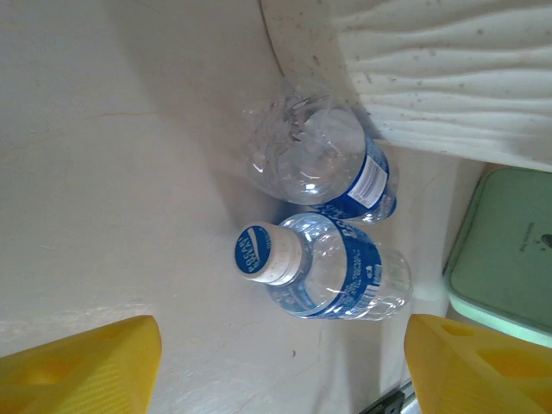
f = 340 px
**Which is it for the bottle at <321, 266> to reach the mint-green case at <498, 267>: farther from the camera, or closer to it? Format: JSON**
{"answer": "farther"}

**in the frame, does the mint-green case at <498, 267> sit left or right of the bottle? Format: JSON**
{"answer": "right"}

**Does the bottle measure less than 0.02 m in width? Format: JSON**
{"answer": false}

